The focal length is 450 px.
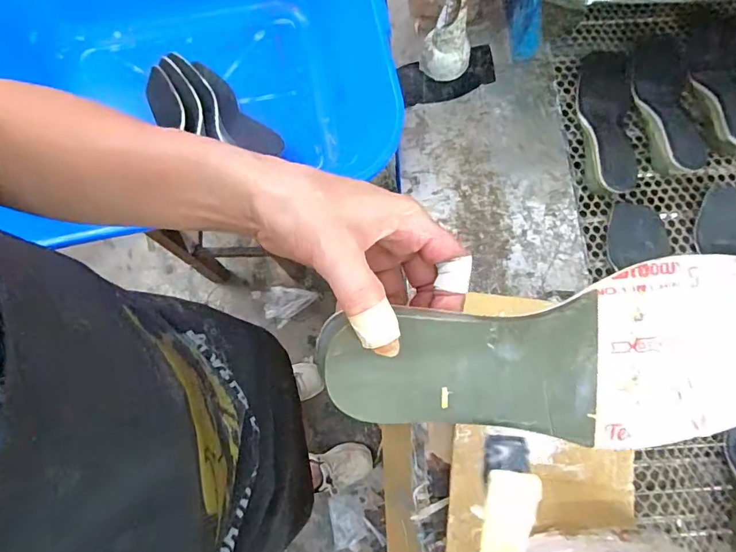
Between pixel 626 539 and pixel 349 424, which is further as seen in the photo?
pixel 349 424

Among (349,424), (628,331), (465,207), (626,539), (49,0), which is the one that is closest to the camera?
(628,331)

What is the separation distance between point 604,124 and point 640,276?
556 millimetres

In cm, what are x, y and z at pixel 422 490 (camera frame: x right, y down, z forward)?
(6.6, 25.9, 54.0)

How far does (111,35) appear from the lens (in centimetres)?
75.7

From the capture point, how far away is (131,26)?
757 mm

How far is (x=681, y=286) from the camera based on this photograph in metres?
0.198

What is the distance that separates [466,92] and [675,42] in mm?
321

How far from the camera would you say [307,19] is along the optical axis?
0.789 meters

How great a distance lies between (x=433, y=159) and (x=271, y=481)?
1.580ft

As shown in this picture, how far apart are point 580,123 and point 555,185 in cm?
12.0

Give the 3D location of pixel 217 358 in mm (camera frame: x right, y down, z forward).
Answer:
(-160, 88, 475)

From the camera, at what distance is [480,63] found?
0.653 meters

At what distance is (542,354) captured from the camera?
20.0 cm

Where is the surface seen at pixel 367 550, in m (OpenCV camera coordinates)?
(-0.001, 0.722, 1.175)

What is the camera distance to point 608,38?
67.7 centimetres

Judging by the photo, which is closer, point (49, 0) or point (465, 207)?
point (465, 207)

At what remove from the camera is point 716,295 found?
0.200 meters

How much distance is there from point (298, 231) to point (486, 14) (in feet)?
2.027

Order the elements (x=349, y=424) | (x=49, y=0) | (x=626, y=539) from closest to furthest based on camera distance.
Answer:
1. (x=626, y=539)
2. (x=49, y=0)
3. (x=349, y=424)

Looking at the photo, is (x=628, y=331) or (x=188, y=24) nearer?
(x=628, y=331)

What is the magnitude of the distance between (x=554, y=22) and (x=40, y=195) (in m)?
0.607

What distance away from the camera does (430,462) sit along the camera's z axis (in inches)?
19.85
